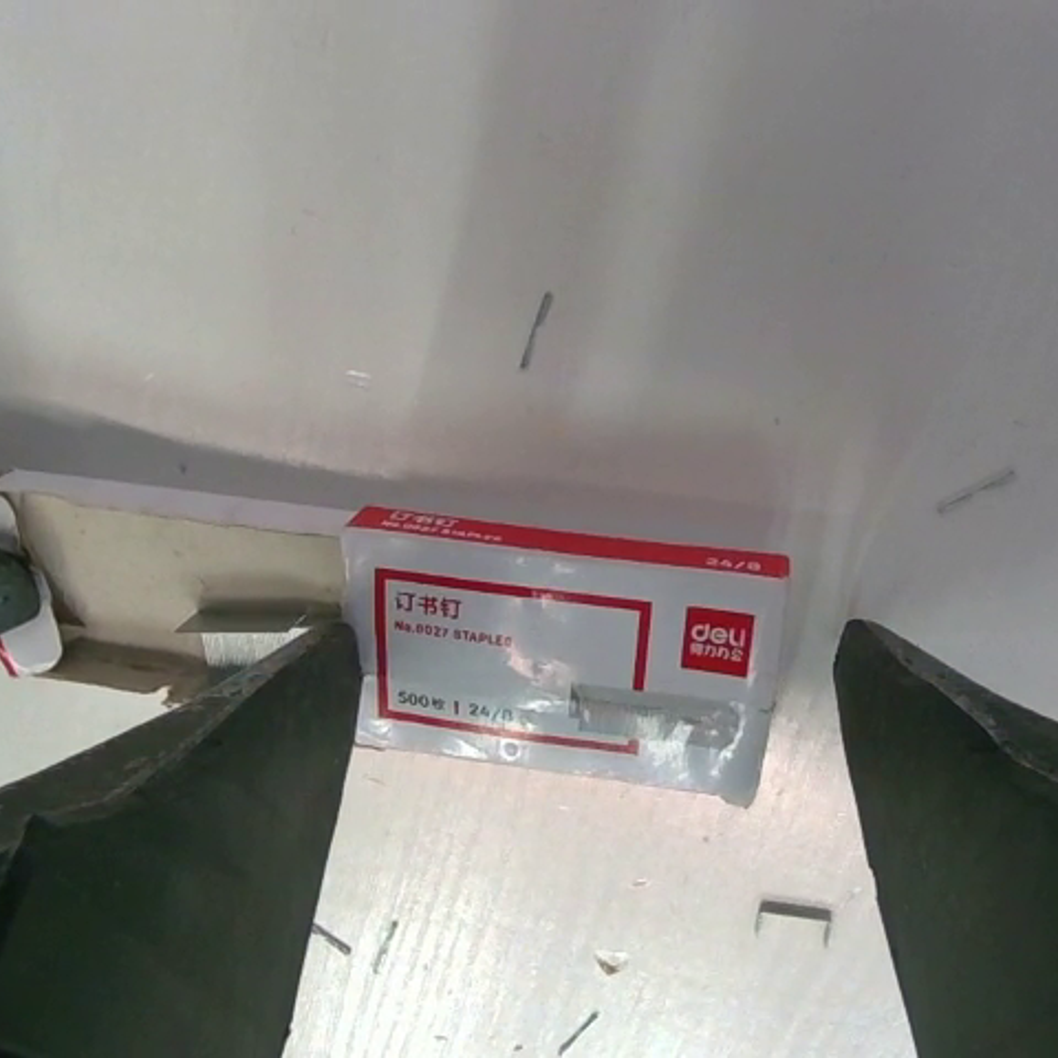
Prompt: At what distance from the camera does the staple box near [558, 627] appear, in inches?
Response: Approx. 5.6 inches.

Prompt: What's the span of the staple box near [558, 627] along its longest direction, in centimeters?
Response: Approx. 6.5 centimeters.

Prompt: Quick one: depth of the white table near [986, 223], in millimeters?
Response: Approx. 134 millimeters.

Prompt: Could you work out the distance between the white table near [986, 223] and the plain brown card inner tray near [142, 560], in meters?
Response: Approx. 0.143 meters.

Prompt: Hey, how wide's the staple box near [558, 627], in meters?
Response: Approx. 0.037 meters.

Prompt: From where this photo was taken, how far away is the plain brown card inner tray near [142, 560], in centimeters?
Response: Approx. 15.9 centimeters.

